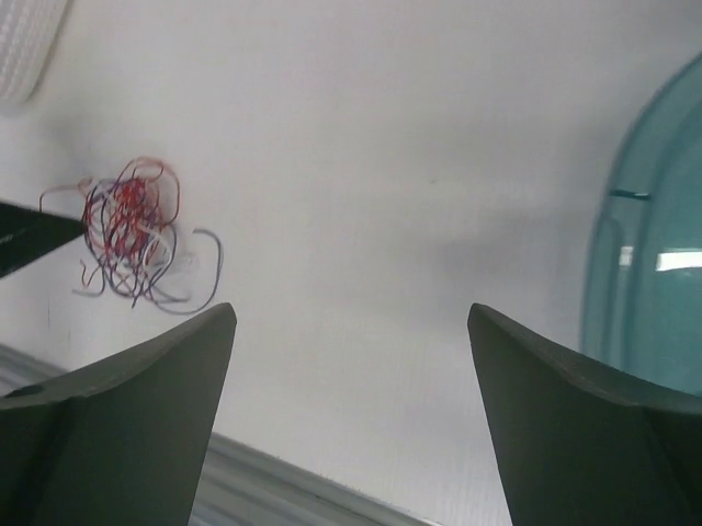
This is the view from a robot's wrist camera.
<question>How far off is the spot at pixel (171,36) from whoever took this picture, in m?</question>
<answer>0.407 m.</answer>
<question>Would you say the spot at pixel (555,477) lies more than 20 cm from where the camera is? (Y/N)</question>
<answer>N.</answer>
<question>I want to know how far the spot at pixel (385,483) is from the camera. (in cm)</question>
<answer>35.6 cm.</answer>
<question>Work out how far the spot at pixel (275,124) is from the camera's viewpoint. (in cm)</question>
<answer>36.8 cm.</answer>
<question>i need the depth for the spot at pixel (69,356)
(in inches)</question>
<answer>20.7 in.</answer>
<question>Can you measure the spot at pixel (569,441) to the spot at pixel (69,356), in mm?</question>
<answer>600 mm.</answer>
